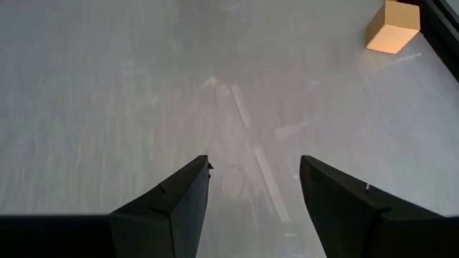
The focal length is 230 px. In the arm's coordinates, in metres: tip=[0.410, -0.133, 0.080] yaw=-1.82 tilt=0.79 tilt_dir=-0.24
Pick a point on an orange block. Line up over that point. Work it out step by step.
Orange block: at (394, 26)
Spot straight below the gripper: (243, 196)
Gap right in the picture ~ 0.135 m
Gap up in the picture ~ 0.140 m
Picture right, in the arm's axes = (cos(yaw), sin(yaw)) = (cos(-1.82), sin(-1.82)) = (-0.247, -0.969)
Picture up, in the arm's axes = (-sin(yaw), cos(yaw)) = (0.969, -0.247)
Move = gap right * picture right + gap up * picture up = 0.135 * (-0.247, -0.969) + 0.140 * (0.969, -0.247) = (0.102, -0.165) m
Goal = tip + move = (0.410, -0.133) + (0.102, -0.165) = (0.512, -0.298) m
Length of the move = sqrt(0.102**2 + (-0.165)**2) = 0.194 m
Lined up to begin with (within 0.02 m)? 0.194 >= 0.02, so no
